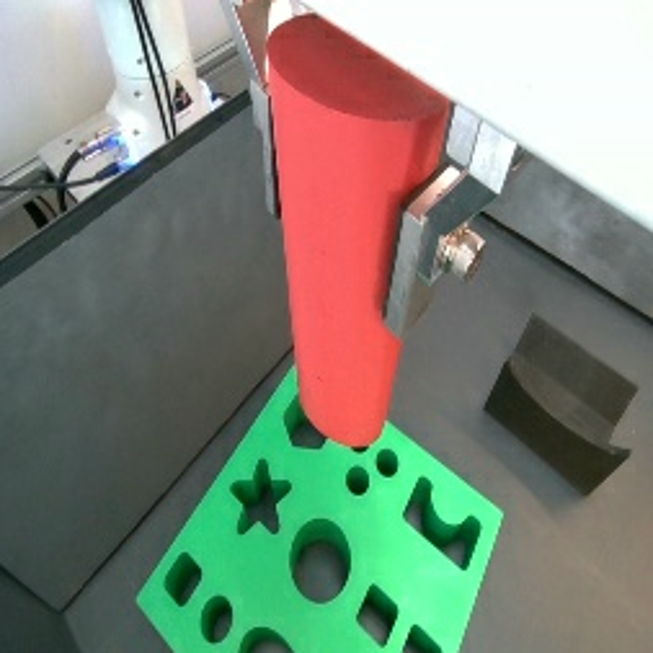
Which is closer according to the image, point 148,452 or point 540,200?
point 148,452

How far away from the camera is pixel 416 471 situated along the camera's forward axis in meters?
0.38

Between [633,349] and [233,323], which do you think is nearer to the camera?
[233,323]

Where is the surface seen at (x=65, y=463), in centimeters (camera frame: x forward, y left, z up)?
(36.5, 24.2, -9.5)

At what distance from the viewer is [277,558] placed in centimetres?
34.4

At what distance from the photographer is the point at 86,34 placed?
0.73m

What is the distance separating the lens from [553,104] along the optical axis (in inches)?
2.56

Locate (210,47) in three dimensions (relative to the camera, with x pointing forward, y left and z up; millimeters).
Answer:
(877, 254, 458)

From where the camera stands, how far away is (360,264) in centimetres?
13.7

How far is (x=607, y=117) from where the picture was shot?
2.42 inches

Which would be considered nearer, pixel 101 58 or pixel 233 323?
pixel 233 323

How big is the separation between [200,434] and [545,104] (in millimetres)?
425

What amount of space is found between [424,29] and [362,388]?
5.10 inches

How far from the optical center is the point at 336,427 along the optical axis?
0.21 metres

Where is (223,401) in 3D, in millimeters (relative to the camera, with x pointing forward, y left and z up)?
(452, 116, -63)

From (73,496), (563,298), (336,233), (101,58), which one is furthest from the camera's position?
(101,58)

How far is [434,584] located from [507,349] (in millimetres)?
261

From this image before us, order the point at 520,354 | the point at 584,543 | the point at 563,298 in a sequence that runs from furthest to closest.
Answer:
the point at 563,298 → the point at 520,354 → the point at 584,543

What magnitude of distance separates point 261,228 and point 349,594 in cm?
30.9

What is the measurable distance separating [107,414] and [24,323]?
9.3 centimetres

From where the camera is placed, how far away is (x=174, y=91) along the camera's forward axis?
1.836 ft

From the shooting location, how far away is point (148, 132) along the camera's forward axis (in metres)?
0.57

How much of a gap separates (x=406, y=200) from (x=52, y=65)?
33.19 inches
